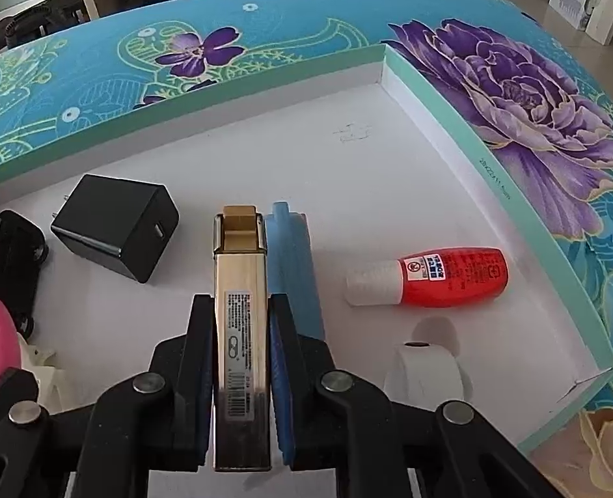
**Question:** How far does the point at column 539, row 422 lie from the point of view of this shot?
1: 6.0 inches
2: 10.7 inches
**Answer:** 1

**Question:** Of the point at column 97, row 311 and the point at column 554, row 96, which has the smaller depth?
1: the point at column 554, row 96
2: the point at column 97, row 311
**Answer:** 2

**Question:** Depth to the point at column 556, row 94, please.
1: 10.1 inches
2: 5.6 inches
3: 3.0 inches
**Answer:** 1

